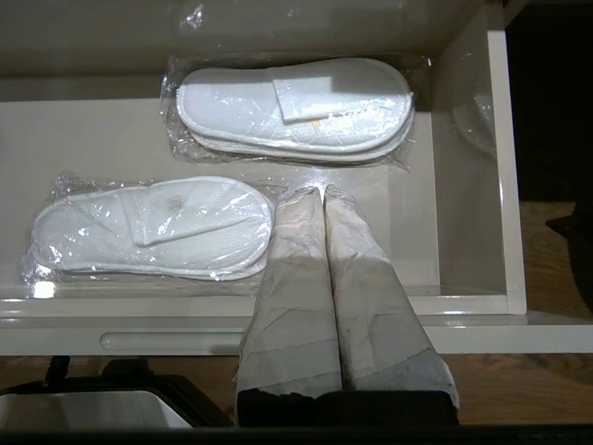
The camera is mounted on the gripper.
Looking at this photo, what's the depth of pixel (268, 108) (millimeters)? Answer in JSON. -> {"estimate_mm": 422}
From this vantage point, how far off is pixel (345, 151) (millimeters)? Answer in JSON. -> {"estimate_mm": 432}
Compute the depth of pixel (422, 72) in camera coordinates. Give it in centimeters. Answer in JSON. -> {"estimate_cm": 45.4}
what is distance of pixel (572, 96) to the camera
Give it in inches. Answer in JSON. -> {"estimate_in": 42.7}
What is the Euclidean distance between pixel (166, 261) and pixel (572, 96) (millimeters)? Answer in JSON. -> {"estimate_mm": 1177}
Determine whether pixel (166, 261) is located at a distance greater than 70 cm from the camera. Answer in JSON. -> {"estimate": false}
